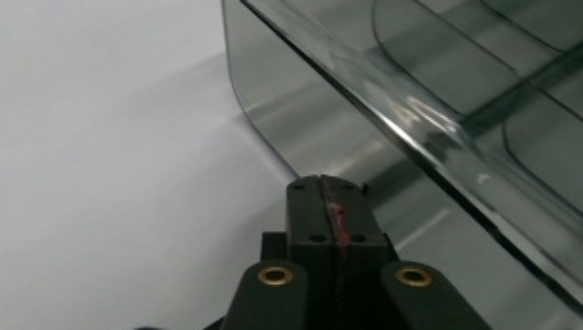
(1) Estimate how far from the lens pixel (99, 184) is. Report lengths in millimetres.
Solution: 123mm
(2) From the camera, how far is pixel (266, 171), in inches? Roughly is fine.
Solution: 5in
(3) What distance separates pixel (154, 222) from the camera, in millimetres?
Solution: 117mm
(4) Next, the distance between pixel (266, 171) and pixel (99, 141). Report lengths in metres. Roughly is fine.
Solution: 0.06m
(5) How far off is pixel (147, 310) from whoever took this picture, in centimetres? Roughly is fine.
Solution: 10cm
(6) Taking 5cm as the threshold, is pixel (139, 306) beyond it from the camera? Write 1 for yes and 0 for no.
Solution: 1
